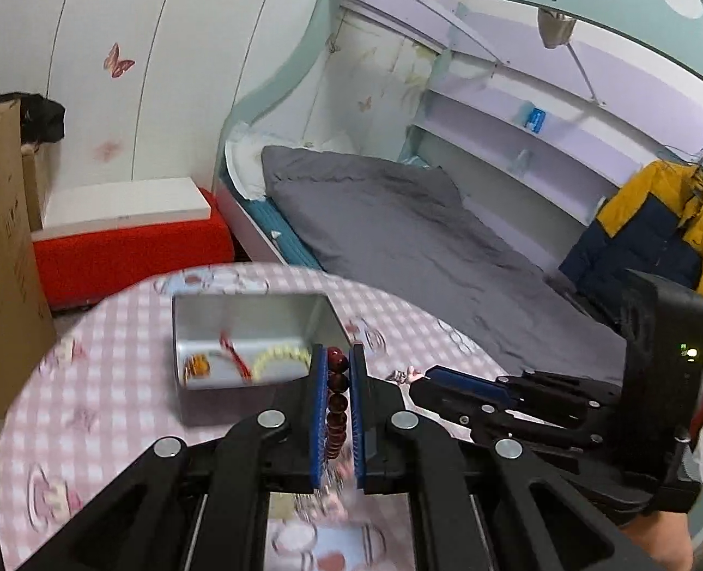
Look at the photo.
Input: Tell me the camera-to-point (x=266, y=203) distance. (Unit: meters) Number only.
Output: 1.17
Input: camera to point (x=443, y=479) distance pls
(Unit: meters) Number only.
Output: 0.06
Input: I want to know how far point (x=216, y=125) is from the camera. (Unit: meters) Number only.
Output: 1.21
